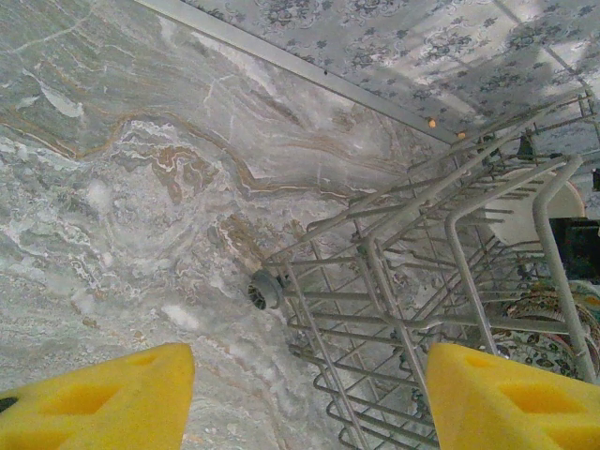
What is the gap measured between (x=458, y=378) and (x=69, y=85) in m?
0.309

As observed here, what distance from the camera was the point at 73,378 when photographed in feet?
0.232

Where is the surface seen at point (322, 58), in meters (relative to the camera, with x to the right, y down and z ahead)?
(0.021, -0.196, 0.430)

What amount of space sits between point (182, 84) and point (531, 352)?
539mm

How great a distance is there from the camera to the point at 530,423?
5.6 centimetres

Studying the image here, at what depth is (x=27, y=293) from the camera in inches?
9.23

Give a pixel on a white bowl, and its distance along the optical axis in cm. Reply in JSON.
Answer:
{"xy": [516, 214], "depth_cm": 49.6}

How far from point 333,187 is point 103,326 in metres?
0.256

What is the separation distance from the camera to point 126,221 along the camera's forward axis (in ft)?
0.904

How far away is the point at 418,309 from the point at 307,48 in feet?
1.120

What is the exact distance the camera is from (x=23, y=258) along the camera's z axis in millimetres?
236

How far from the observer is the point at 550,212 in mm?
458

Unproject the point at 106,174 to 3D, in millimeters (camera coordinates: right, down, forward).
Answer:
(-147, -38, 272)

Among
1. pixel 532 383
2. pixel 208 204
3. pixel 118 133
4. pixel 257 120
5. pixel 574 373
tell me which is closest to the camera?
pixel 532 383

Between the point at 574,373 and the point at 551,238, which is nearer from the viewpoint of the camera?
the point at 551,238

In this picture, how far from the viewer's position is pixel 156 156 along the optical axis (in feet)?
0.971

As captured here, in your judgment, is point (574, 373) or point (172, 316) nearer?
point (172, 316)

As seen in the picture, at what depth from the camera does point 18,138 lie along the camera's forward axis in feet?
0.797
